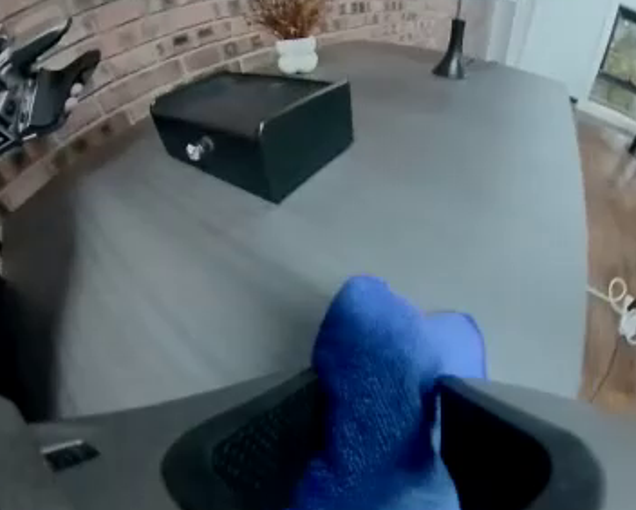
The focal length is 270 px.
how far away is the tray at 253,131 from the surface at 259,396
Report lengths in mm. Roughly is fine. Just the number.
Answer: 223
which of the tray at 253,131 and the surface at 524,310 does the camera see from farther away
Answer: tray at 253,131
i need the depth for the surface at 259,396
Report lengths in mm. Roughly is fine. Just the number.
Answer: 77
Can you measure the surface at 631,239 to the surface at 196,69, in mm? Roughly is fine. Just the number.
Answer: 2145
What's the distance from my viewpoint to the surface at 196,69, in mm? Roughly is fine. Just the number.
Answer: 674
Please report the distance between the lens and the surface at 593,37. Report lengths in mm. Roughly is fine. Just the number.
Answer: 1371
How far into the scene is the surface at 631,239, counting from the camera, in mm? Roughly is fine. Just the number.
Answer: 906
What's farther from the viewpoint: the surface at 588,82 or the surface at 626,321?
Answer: surface at 588,82
